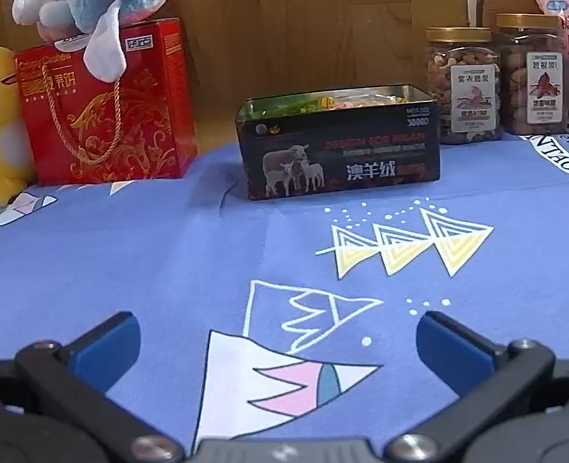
What's the camera's distance to the point at 452,238?
[A] 281.5 cm [B] 34.2 cm [C] 69.1 cm [D] 139.4 cm
[B] 34.2 cm
Taking depth into account, what's the distance between the point at 23,103 and the point at 63,285?
[A] 41.3 cm [B] 29.3 cm
[B] 29.3 cm
How far is the point at 23,103 from me, looking through this camera?
[A] 48.3 cm [B] 92.7 cm
[A] 48.3 cm
Of the point at 167,177 and the point at 237,429, which is a longer way from the camera?
[A] the point at 167,177 [B] the point at 237,429
[A] the point at 167,177
What's the additional depth of the point at 63,285 compared with the point at 369,398?
[A] 12.2 cm [B] 4.8 cm [C] 7.6 cm
[A] 12.2 cm
Depth of the point at 536,38 from the viewer?
[A] 46.7 cm [B] 89.0 cm
[A] 46.7 cm
